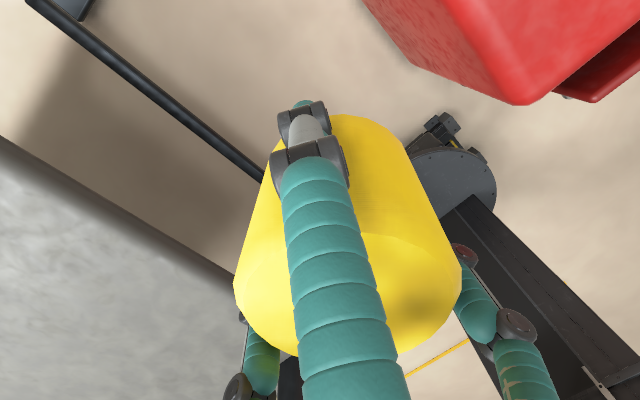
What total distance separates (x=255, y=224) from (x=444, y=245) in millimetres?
69

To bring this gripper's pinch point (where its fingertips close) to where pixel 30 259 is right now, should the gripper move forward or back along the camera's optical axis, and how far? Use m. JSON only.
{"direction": "forward", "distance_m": 0.231}

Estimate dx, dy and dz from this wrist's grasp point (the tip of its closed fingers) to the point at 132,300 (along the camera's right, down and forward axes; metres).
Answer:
(-0.281, 0.139, 0.281)

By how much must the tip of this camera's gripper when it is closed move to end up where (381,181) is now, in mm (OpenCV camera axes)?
(14, -14, -59)

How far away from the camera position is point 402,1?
0.639 meters

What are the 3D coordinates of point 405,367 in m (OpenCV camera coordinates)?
(0.546, 1.070, 2.009)

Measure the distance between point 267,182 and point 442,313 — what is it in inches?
3.60

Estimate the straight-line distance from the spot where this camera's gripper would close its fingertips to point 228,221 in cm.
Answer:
124.4

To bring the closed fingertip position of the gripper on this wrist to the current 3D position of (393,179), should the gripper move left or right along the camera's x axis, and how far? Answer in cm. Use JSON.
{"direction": "right", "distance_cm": 2.0}

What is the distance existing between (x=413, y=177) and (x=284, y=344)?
3.61 inches

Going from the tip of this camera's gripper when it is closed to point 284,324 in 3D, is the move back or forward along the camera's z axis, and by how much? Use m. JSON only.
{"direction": "back", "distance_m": 0.049}

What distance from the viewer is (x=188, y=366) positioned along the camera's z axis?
544 millimetres

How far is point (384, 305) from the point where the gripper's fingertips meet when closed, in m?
0.067

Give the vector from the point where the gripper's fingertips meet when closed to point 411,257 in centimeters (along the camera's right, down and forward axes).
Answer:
(2.2, 1.2, -7.1)

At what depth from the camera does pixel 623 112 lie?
1237mm

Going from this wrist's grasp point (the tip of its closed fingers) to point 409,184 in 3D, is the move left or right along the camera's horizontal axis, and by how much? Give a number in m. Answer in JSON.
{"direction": "right", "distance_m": 0.027}

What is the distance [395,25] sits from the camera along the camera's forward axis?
833mm

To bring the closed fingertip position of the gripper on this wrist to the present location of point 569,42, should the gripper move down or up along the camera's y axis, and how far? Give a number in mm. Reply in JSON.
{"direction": "up", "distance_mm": 258}

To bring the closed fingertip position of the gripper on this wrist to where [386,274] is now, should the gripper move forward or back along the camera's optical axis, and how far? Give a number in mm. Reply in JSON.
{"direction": "back", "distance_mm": 67}

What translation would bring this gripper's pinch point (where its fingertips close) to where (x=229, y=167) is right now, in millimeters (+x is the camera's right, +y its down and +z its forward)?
(-361, -134, 1050)
